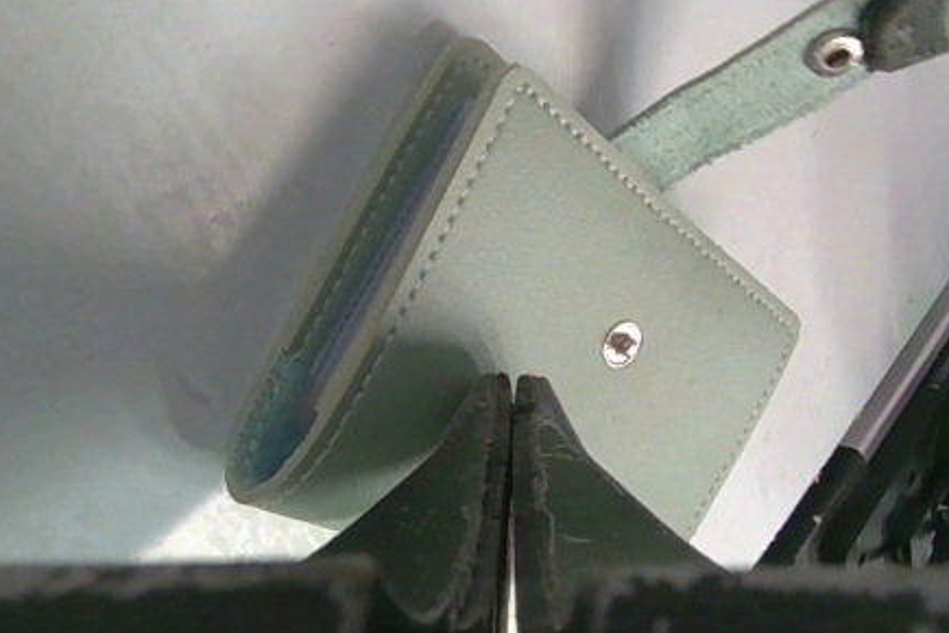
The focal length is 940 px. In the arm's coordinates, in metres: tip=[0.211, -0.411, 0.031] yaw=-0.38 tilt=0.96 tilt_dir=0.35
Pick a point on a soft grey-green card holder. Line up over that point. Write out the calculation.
Soft grey-green card holder: at (513, 254)
Spot straight below the gripper: (421, 357)
Gap right in the picture: about 0.001 m
Gap up in the picture: about 0.022 m
Picture right, in the arm's axes = (cos(yaw), sin(yaw)) = (cos(-0.38), sin(-0.38)) = (0.929, -0.371)
Picture up, in the arm's axes = (-sin(yaw), cos(yaw)) = (0.371, 0.929)
Move = gap right * picture right + gap up * picture up = 0.001 * (0.929, -0.371) + 0.022 * (0.371, 0.929) = (0.009, 0.020) m
Goal = tip + move = (0.211, -0.411) + (0.009, 0.020) = (0.220, -0.391) m
Length of the move = sqrt(0.009^2 + 0.020^2) = 0.022 m
Lined up before the move (within 0.02 m)? 0.022 >= 0.02, so no
